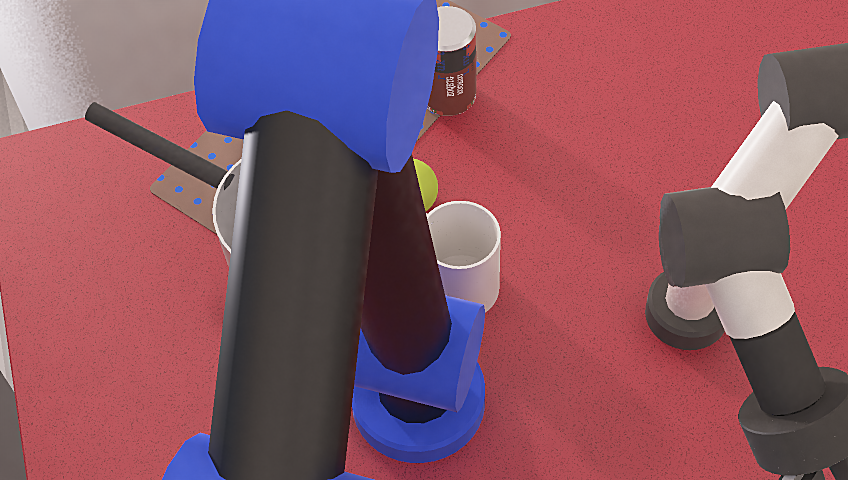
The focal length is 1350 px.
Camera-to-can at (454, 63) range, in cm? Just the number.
149
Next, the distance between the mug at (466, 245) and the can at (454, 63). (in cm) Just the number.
21
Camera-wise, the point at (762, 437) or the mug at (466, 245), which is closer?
point at (762, 437)
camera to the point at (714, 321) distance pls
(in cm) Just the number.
138
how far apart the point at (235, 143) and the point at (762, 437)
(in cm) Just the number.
81
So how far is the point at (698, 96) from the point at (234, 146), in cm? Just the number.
54
